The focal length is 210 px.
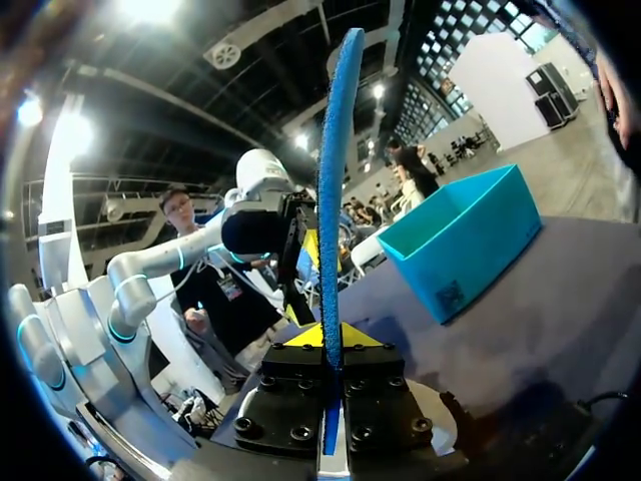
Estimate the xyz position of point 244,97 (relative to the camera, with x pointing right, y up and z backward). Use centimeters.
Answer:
(-226.9, 375.8, -400.2)

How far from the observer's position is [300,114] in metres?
5.59

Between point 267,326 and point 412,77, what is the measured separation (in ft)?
27.32

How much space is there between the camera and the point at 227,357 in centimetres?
233.6

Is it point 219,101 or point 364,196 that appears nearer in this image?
point 219,101

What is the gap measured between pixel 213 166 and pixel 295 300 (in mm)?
6847

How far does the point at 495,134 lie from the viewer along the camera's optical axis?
12.930 feet

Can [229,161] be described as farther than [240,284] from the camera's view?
Yes

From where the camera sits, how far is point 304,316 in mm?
235

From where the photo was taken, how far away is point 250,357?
2.741 feet

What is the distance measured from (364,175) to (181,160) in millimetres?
5951

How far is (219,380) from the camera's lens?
238.2 centimetres

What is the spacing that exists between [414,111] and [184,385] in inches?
375.43

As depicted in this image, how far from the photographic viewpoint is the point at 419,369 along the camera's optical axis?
0.26m

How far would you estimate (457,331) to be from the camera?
0.884 ft

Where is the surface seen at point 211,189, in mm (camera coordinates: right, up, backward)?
(-4169, 1917, -6116)

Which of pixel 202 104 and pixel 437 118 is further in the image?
pixel 437 118

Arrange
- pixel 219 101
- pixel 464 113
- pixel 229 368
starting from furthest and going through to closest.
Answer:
1. pixel 464 113
2. pixel 219 101
3. pixel 229 368

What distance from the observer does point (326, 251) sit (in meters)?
0.07

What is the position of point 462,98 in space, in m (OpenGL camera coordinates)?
(3.862, 4.471, -4.329)

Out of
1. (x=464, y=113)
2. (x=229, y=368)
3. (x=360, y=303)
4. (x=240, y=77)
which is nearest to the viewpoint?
(x=360, y=303)

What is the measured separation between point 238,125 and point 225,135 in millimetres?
459

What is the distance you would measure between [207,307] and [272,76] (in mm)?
5504
